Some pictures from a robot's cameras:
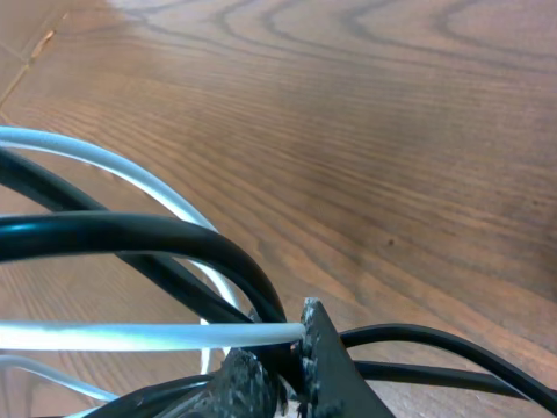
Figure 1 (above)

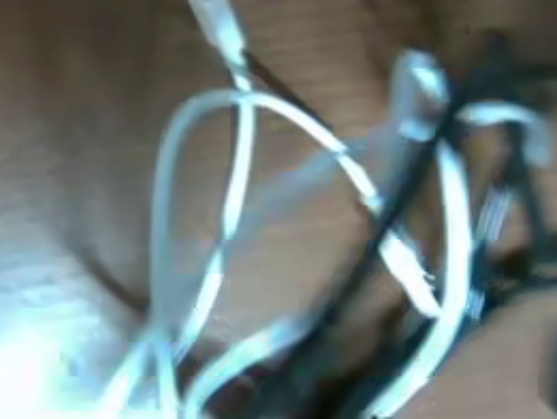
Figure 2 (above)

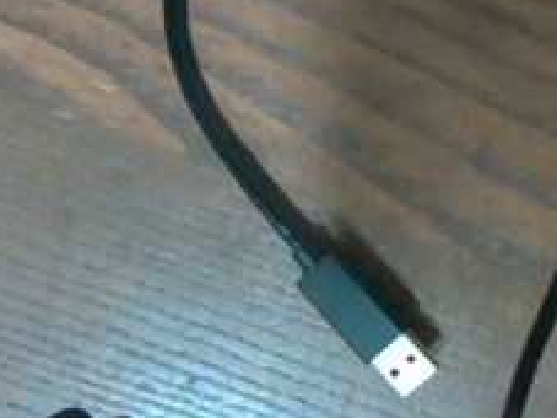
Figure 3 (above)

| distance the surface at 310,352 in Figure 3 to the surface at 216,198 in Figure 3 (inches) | 2 |
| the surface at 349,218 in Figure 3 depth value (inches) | 8 |
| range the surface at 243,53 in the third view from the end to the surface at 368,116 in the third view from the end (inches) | 8 |
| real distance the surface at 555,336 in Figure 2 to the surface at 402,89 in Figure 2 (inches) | 4 |
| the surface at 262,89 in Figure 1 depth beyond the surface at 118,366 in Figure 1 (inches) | 2 |
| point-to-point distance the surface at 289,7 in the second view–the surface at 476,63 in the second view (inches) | 2 |
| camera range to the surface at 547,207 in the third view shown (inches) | 8 |
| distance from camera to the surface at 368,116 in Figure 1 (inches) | 12 |
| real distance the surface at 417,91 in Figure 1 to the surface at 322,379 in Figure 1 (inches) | 11 |
